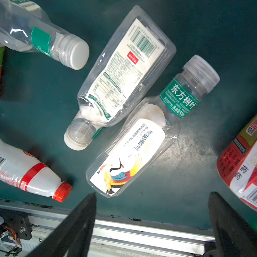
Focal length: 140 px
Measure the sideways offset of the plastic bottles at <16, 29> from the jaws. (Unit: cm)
It comes to 16.4 cm left.
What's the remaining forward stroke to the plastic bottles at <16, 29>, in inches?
Roughly 5.8 in.
